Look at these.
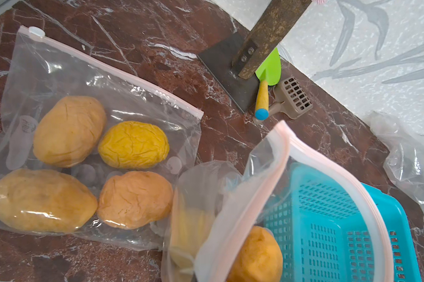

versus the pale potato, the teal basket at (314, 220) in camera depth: farther
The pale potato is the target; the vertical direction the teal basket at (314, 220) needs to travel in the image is up.
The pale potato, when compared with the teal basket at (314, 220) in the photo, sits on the left.
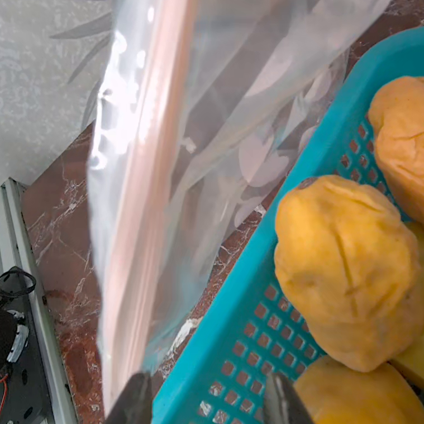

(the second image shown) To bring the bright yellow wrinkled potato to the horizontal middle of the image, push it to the left.
